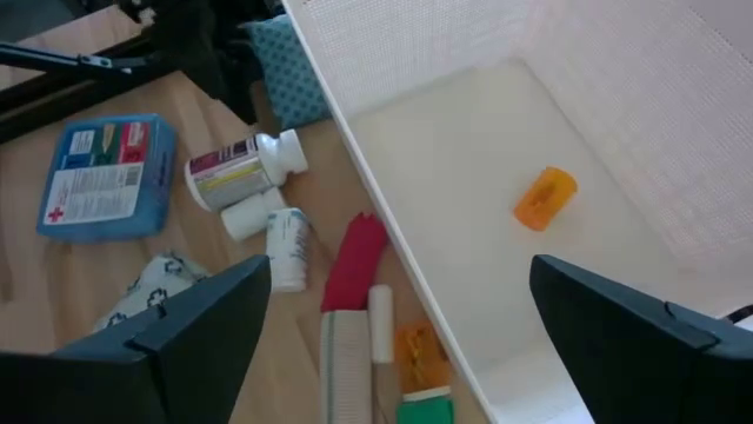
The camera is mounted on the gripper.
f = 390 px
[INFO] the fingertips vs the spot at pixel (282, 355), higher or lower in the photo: Higher
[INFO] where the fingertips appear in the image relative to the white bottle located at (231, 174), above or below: Below
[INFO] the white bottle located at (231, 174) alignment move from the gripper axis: Left: 17 centimetres; down: 6 centimetres
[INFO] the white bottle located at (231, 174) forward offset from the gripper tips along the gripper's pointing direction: 32 centimetres
